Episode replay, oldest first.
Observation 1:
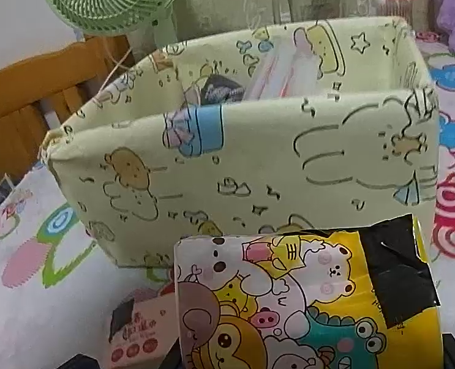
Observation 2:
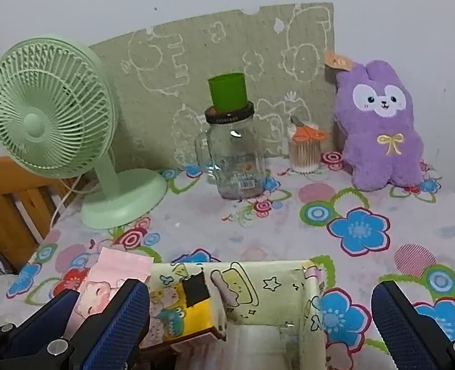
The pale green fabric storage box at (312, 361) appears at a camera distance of 6 inches.
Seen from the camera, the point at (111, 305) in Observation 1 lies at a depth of 9 inches.
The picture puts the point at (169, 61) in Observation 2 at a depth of 20 inches.
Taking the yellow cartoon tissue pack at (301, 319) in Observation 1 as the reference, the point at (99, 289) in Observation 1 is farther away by 6 inches.
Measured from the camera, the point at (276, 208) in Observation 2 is 17 inches away.
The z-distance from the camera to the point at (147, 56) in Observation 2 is 20 inches.
